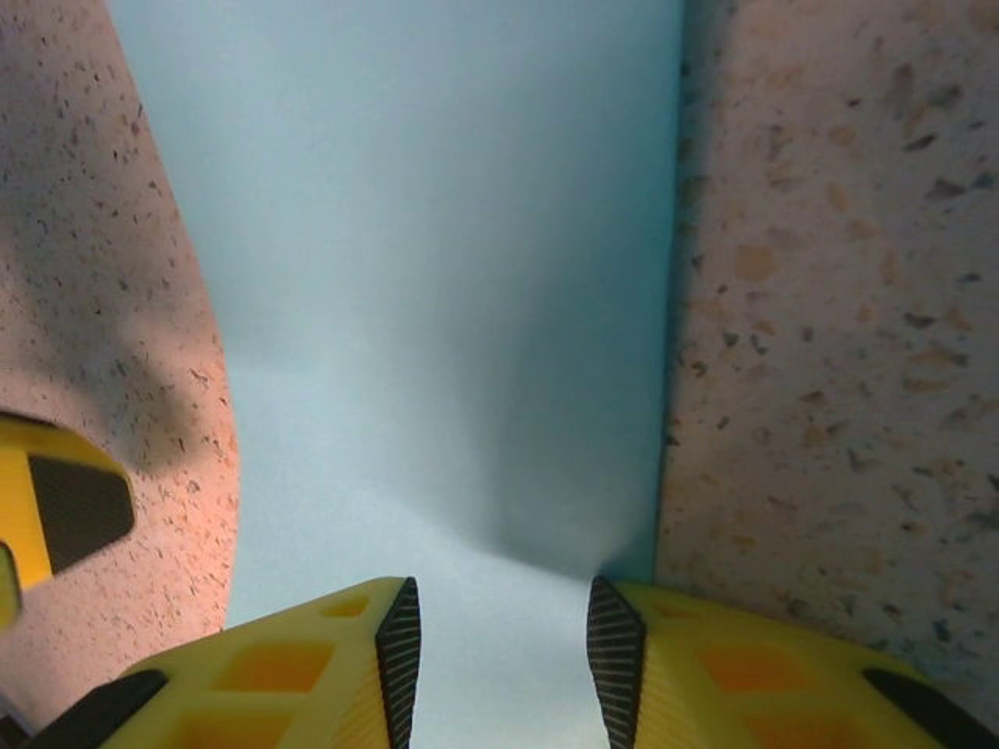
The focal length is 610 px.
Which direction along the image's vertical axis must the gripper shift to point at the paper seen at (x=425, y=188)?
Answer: Up.
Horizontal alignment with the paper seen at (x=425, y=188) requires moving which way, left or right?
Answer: Left.
